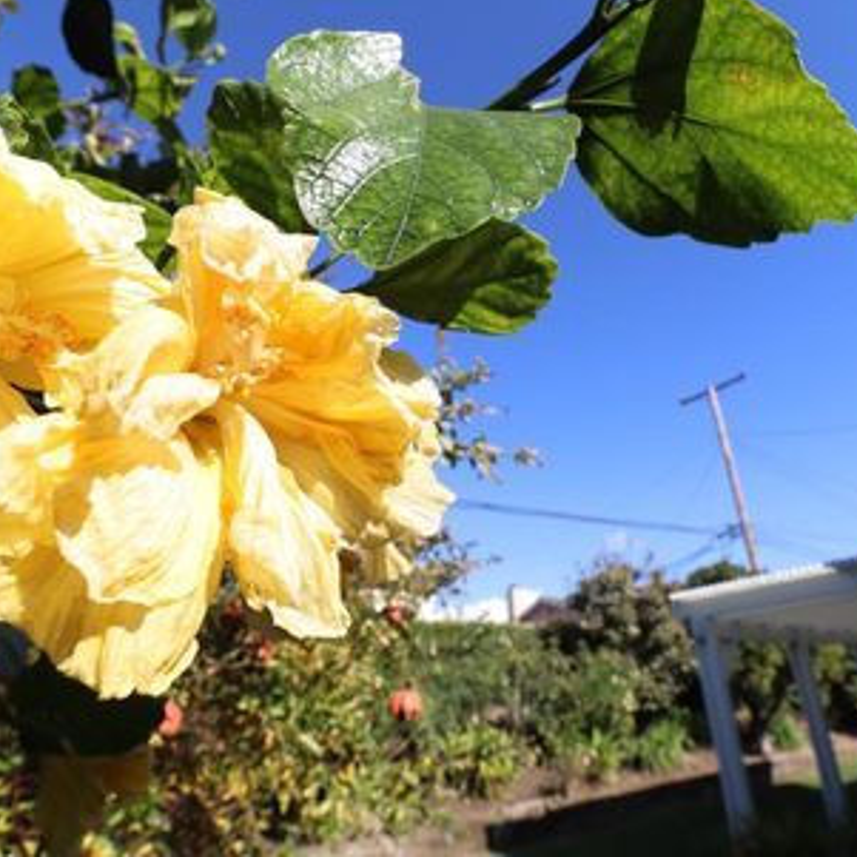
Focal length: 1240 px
Not the length, the width: how wide is the hibiscus petal at x=115, y=627 (centimeters)?
4.2 centimetres
Say the depth of the green leaf at x=718, y=126. Use centimeters.
35.1 centimetres
